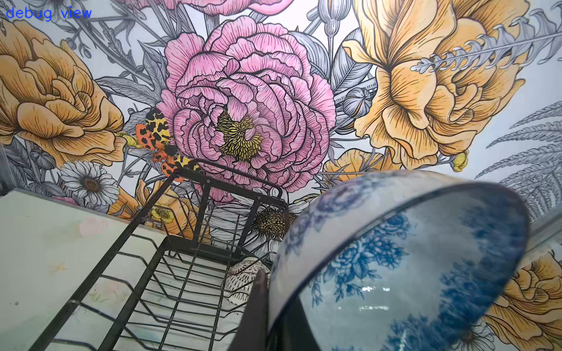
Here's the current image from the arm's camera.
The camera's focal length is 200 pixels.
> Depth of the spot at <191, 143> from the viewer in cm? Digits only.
40.5
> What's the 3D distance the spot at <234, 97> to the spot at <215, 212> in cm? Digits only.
26.9
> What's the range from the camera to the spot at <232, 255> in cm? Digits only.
45.5
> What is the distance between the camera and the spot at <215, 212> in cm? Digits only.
49.1
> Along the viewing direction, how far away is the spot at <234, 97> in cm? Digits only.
36.0
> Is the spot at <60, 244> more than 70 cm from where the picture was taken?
nope
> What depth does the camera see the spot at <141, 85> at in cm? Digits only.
35.5
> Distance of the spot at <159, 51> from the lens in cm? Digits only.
32.9
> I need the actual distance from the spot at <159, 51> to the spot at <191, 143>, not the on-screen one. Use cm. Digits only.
15.6
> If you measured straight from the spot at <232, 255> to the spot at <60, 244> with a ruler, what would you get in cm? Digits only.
34.4
